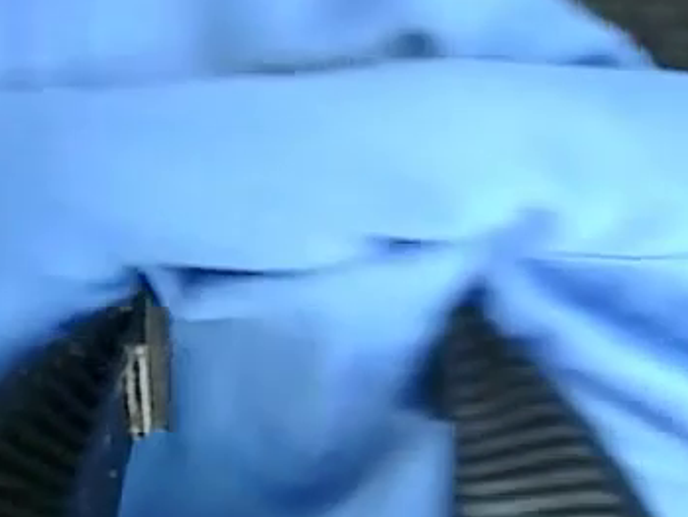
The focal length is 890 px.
**How far is the point at x=87, y=423 from where the picture was taken?**
~101mm.

**what depth is the point at x=4, y=468 at**
~92mm.

**Report the depth value at the point at x=109, y=215.**
~109mm.

**What's the depth of the point at x=199, y=388 in this frame?**
~122mm.

**Tell me whether the point at x=14, y=516 is closer to the camera than the point at x=565, y=337. Yes or no?**
Yes.

**Estimate the true distance between the point at x=118, y=246 and the point at x=14, y=516.**
~36mm.

**How far is the point at x=199, y=388 away from the point at x=109, y=215?**
~28mm.

**I want to know how far the point at x=118, y=246 is from the camera.**
~112mm.

